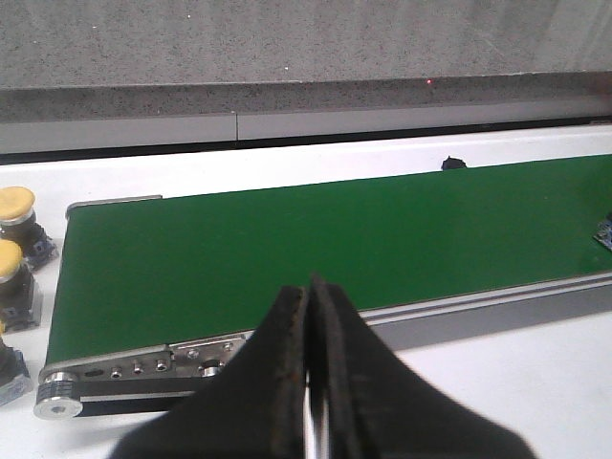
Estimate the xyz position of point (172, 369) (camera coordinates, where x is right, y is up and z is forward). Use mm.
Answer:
(-92, -111, 323)

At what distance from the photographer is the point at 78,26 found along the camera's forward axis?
595 mm

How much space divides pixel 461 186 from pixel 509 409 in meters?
0.203

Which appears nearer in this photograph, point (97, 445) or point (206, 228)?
point (97, 445)

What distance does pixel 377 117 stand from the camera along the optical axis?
24.51 inches

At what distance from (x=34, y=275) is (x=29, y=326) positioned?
5.7 cm

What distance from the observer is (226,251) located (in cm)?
38.3

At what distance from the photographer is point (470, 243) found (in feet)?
1.343

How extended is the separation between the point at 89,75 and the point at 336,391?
531 mm

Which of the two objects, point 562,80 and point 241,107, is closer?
point 241,107

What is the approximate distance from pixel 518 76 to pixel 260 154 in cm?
35.8

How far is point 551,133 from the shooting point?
68.2 centimetres

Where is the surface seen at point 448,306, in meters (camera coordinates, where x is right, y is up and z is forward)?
(0.112, -0.077, 0.371)

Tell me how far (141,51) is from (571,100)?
59.5cm

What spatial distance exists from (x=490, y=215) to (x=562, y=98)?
1.164ft

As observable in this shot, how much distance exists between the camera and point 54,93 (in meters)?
0.493

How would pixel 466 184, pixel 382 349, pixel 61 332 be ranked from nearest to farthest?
pixel 382 349 < pixel 61 332 < pixel 466 184

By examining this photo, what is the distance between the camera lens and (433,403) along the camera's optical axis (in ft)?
0.204

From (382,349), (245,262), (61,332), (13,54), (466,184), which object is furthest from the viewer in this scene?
(13,54)

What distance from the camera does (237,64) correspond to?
0.561m

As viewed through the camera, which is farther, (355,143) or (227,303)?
(355,143)

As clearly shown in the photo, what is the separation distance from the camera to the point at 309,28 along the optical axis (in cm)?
65.3

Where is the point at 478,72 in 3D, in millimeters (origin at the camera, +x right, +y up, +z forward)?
(221, 175, 608)
